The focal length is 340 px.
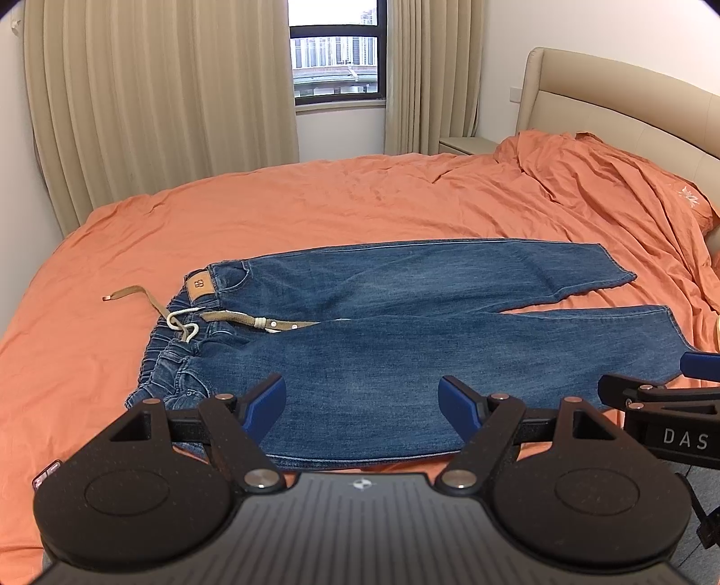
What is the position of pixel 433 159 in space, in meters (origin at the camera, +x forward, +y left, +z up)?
(1.168, -0.254, 0.527)

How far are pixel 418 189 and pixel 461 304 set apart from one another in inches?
19.16

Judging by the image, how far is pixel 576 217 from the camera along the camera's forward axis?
80.7cm

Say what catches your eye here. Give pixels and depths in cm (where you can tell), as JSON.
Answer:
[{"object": "white drawstring", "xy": [169, 324], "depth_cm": 45.2}, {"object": "orange bed", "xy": [314, 198], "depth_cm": 84.3}, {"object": "headboard", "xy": [630, 112]}, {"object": "window", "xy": [338, 54]}]

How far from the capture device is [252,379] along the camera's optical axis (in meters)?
0.372

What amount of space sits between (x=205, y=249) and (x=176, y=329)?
0.264m

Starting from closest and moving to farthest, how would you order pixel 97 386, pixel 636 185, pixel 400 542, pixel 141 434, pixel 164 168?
pixel 400 542 < pixel 141 434 < pixel 97 386 < pixel 636 185 < pixel 164 168

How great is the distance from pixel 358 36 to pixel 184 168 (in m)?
1.241

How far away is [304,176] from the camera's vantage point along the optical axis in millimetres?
991

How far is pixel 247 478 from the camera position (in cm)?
5.8

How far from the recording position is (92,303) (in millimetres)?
505

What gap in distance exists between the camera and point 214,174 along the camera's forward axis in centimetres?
143.1

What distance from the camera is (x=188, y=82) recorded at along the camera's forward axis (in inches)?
44.78

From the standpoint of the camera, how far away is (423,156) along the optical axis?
1177 millimetres

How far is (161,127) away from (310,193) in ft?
3.321

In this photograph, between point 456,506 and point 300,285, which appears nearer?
point 456,506

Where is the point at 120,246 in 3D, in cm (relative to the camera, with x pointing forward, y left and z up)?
(67.7, 62.3, 13.3)

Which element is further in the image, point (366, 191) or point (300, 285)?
point (366, 191)
